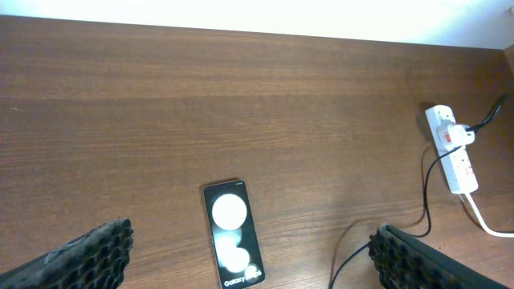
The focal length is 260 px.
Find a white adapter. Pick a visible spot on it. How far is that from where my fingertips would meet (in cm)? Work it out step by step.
Where the fingertips would meet: pixel (254, 237), depth ~ 9.5 cm
White adapter: pixel (450, 136), depth ~ 56.2 cm
Ahead = object depth - fingertip depth = 56.2 - 9.5 = 46.7 cm
Right of the fingertips ~ 42.2 cm
Down from the fingertips ~ -5.3 cm
Distance = sqrt(ahead**2 + right**2 + down**2) = sqrt(46.7**2 + 42.2**2 + (-5.3)**2) = 63.2 cm
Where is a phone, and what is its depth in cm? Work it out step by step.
Pixel: (227, 204)
Edge pixels: (212, 239), (254, 231)
Apparent size = sqrt((254 - 212)**2 + (239 - 231)**2) = 43 px
Actual size ~ 6.8 cm
Depth = focal length * actual size / apparent size = 260 * 6.8 / 43 = 41.1 cm
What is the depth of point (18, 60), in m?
0.402
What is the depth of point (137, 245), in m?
0.379
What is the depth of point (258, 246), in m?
0.424
